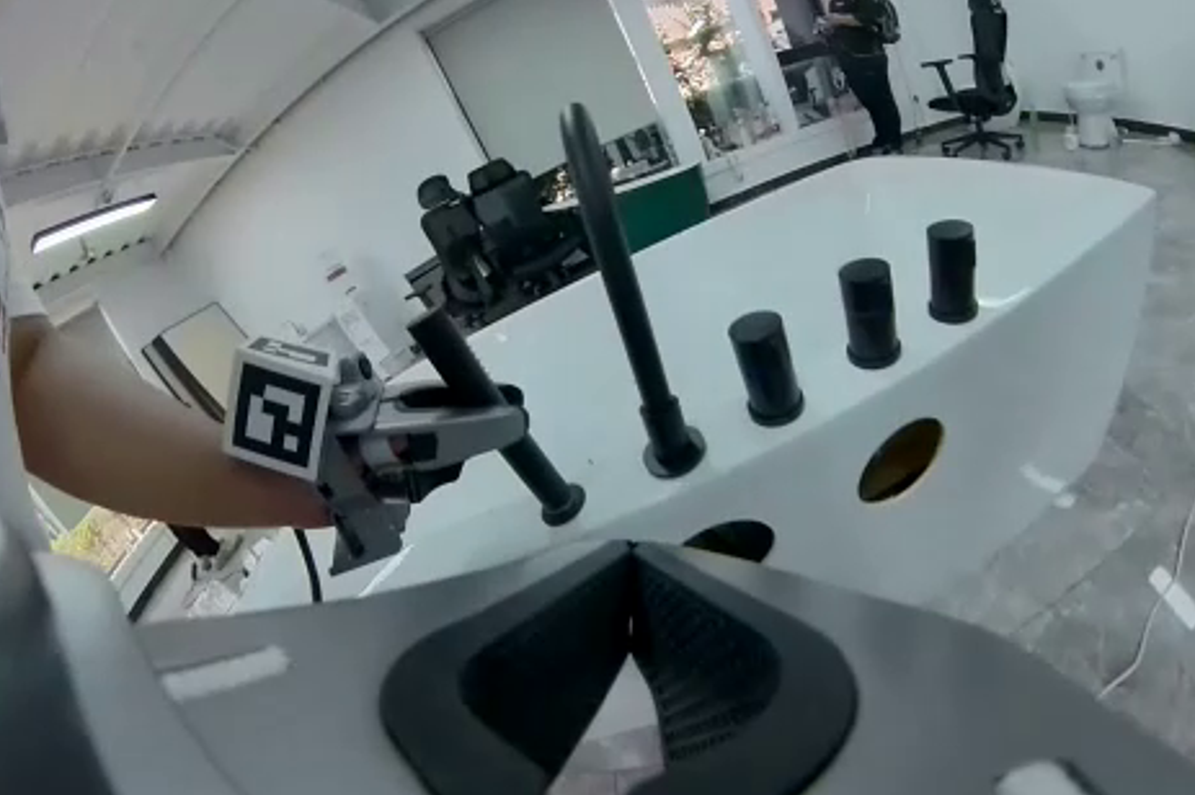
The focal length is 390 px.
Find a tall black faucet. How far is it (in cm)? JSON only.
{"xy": [623, 300], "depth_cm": 25.8}
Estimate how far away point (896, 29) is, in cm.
216.9
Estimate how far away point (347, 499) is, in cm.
20.2
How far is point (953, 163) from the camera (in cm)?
62.9
